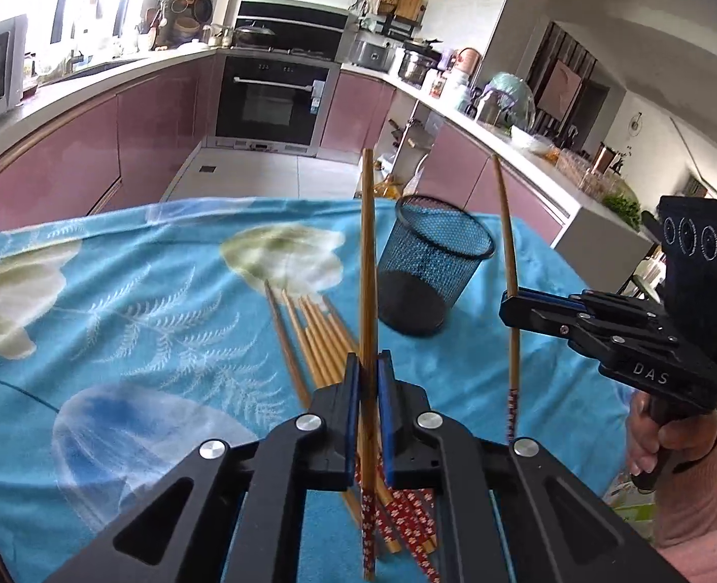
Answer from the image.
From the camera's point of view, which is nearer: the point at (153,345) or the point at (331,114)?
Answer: It looks like the point at (153,345) is nearer.
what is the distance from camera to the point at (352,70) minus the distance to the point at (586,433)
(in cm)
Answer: 158 centimeters.
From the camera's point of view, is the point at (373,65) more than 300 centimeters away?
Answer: No
